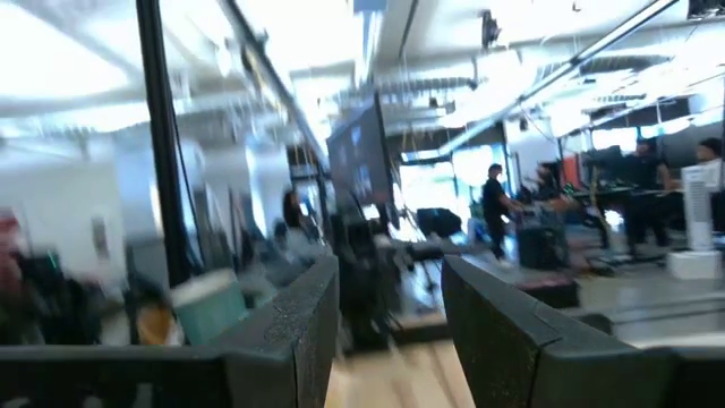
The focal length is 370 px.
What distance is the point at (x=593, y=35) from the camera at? Roughly 445 centimetres.
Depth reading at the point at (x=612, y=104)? The depth is 493 centimetres.
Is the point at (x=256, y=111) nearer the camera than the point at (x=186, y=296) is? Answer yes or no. No.
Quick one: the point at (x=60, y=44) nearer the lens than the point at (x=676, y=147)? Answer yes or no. Yes.
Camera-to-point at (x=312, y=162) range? It's 509 centimetres away.
